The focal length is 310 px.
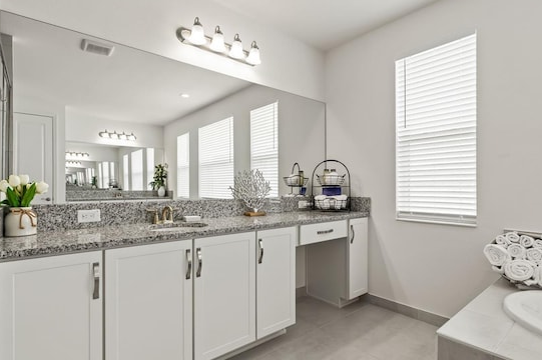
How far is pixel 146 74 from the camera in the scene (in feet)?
7.01

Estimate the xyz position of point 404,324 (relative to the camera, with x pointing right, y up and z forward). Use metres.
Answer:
(1.07, -1.16, 2.42)

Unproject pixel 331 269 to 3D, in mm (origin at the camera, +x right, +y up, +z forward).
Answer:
(565, -845, 2858)

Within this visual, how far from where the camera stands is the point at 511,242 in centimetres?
191

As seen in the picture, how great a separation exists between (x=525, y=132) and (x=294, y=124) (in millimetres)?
1763

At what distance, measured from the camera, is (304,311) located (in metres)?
2.73

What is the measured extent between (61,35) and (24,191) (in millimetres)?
912

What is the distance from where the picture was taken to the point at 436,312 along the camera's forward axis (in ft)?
7.88

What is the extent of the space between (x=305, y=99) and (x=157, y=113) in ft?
4.87

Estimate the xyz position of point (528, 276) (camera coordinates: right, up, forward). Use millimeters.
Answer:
(1452, -546, 1704)

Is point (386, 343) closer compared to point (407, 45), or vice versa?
point (386, 343)

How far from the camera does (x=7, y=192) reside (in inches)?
59.7

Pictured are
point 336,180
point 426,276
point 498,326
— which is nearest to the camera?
point 498,326

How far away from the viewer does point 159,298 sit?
60.6 inches

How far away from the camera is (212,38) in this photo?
2.33 m

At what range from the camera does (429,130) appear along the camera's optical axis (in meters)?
2.48

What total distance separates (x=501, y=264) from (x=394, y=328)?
0.94 meters

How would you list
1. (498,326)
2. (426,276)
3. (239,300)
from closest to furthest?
(498,326) < (239,300) < (426,276)

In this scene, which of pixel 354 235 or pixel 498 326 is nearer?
pixel 498 326

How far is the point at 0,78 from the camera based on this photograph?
1567 mm

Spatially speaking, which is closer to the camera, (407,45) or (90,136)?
(90,136)

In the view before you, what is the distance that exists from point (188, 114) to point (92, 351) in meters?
1.64

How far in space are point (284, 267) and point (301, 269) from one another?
1.07m
